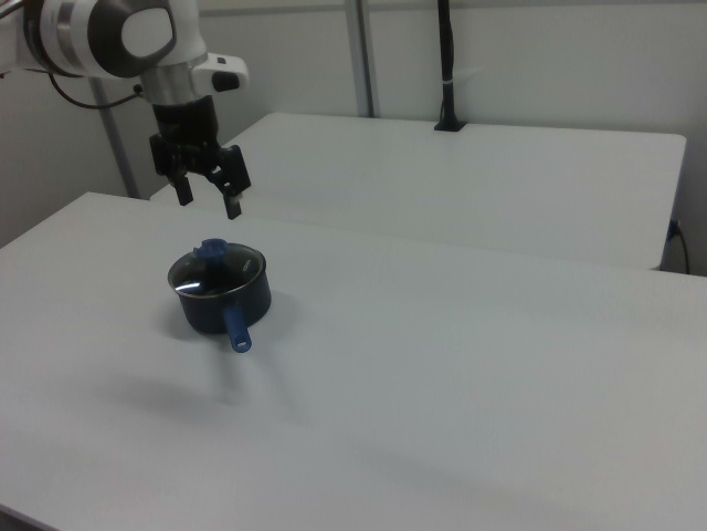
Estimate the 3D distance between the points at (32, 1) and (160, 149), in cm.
24.7
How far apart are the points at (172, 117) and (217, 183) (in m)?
0.102
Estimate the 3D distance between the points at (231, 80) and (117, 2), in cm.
16.9
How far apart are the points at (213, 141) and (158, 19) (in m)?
0.181
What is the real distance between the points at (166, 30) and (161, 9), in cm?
2.2
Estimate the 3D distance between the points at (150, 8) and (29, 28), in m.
0.134
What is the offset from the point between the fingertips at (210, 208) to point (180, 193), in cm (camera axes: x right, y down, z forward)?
-4.3, -2.2, 0.4
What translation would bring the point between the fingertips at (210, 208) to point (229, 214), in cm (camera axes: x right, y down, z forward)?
3.3, 1.1, -3.6
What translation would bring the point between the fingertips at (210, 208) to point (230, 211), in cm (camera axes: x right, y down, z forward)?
3.5, 0.8, -3.7
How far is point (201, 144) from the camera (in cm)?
86.5
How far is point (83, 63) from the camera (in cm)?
71.0
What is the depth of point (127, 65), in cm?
71.2
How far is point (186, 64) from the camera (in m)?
0.794
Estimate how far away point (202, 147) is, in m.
0.866
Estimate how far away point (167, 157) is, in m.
0.935
